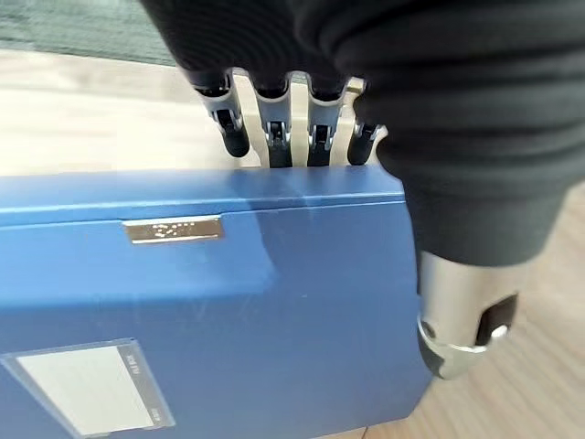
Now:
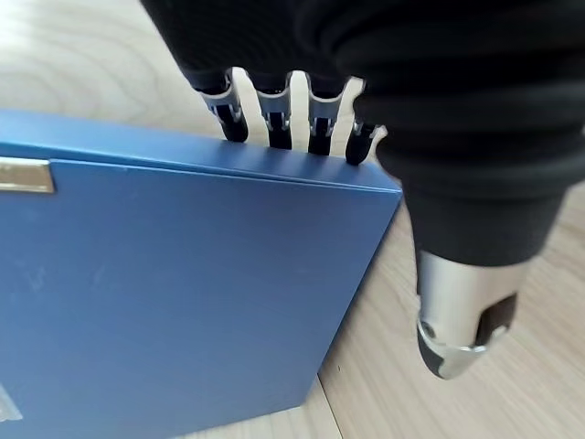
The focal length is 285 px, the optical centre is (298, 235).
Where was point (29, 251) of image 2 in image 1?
[249, 382]
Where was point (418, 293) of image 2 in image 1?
on the gripper
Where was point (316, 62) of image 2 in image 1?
on the gripper
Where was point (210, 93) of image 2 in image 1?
on the gripper
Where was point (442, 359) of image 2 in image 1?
on the gripper
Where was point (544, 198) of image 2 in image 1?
on the gripper
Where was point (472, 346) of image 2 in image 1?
on the gripper
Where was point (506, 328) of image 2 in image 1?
on the gripper
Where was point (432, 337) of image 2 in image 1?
on the gripper
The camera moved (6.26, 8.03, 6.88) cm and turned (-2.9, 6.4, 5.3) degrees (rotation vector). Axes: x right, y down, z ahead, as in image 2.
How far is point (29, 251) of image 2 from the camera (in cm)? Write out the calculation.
Match in image 1: (249, 382)
Lens distortion: small
Without the rotation = (249, 382) rotated by (2.9, -6.4, -5.3) degrees = (230, 373)
Disparity in x = 230 − 29 = 201 px
Pixels from centre = 230 − 298 = -68 px
Depth = (focal length × move right − pixels from centre × move ahead) ÷ disparity = (285 × 6.26 − (-68) × 6.88) ÷ 201 = (1784.1 − (-467.84)) ÷ 201 = 2251.94 ÷ 201 = 11.2 cm
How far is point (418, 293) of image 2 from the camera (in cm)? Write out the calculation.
Match in image 1: it moves with the camera, so can't triangulate
Estimated depth ≈ 7.6 cm
